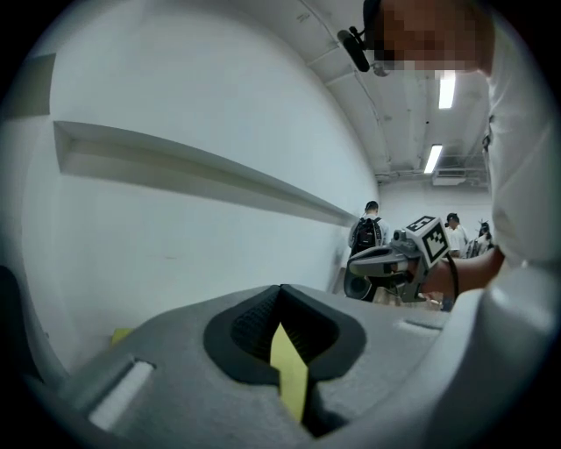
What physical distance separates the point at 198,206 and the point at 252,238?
13.05 inches

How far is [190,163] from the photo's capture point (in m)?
0.480

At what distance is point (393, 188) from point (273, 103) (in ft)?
14.907

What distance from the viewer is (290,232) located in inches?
37.18

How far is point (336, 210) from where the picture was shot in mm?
1307

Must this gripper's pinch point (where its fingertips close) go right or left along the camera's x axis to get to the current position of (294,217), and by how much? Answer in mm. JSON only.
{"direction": "right", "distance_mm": 89}

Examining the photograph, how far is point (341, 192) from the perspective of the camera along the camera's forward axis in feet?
4.066

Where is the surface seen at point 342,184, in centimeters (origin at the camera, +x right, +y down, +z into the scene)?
(63.2, -39.7, 126.4)

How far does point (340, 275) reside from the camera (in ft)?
5.519

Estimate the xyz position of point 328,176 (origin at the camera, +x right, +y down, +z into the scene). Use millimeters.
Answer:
(395, -387, 1035)

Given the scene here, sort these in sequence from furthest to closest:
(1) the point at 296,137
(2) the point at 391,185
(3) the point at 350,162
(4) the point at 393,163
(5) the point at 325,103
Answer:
(2) the point at 391,185 → (4) the point at 393,163 → (3) the point at 350,162 → (5) the point at 325,103 → (1) the point at 296,137

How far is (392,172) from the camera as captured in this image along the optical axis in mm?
2869

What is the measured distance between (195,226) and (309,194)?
2.268ft

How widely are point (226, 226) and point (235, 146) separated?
0.370m

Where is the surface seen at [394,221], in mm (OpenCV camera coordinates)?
(3440, -52, 3277)

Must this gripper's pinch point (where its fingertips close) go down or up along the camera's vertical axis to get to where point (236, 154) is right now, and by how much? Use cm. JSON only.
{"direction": "up", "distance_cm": 32.7}

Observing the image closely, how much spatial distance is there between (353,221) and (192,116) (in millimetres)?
2196

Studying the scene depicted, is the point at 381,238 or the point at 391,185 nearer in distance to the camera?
the point at 381,238

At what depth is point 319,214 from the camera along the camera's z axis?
1.216 meters

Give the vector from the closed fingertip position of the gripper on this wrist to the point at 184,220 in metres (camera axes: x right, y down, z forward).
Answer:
(-0.415, -0.064, 0.380)

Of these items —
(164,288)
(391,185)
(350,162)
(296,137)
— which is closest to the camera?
(164,288)

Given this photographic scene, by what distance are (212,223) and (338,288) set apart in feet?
6.003

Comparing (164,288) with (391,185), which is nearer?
(164,288)

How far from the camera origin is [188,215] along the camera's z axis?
1.645 ft

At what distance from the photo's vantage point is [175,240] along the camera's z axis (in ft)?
1.532

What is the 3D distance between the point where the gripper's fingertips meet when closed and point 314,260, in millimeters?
1158

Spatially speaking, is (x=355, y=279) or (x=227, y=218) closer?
(x=227, y=218)
